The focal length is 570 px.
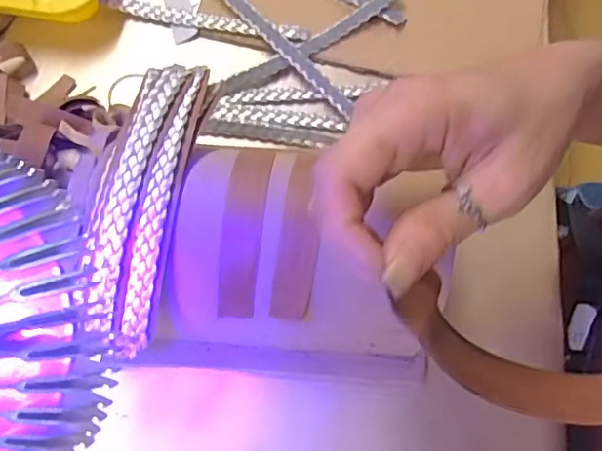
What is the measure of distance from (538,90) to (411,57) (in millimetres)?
541

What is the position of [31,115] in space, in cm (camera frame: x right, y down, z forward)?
(-19.3, -7.9, 39.4)

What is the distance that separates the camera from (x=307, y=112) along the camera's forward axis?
0.436m

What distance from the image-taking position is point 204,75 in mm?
326

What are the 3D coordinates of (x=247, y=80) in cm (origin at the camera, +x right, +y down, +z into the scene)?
(-4.2, -11.1, 43.6)

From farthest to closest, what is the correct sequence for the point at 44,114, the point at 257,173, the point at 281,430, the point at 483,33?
the point at 483,33
the point at 44,114
the point at 281,430
the point at 257,173

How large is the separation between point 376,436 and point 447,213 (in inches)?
7.98

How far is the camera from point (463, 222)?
0.674ft

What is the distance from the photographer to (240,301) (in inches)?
12.20

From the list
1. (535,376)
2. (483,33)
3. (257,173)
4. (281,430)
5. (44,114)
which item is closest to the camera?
(535,376)

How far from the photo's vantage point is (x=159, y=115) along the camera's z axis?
0.297 metres

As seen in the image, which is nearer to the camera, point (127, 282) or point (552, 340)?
point (127, 282)

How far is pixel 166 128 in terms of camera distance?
0.296m

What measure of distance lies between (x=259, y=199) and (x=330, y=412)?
149mm

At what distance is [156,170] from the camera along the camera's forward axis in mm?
284

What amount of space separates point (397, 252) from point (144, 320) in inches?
5.68

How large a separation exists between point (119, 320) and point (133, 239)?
0.137ft

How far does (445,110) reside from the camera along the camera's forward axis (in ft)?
0.651

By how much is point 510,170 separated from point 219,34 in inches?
12.22

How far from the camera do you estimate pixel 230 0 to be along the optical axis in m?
0.455

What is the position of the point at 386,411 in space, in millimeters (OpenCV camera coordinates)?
(53, 116, 360)

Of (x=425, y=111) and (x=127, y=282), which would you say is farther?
(x=127, y=282)

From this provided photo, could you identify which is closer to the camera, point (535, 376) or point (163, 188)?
point (535, 376)
